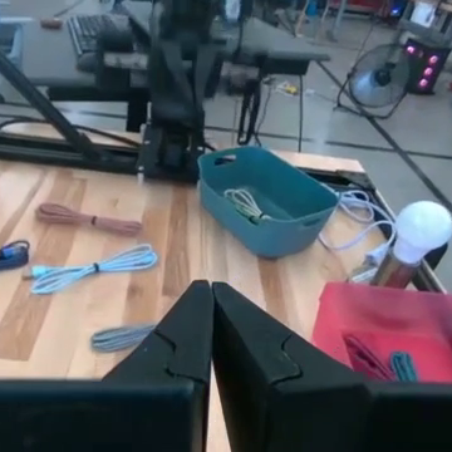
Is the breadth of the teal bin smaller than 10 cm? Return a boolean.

false

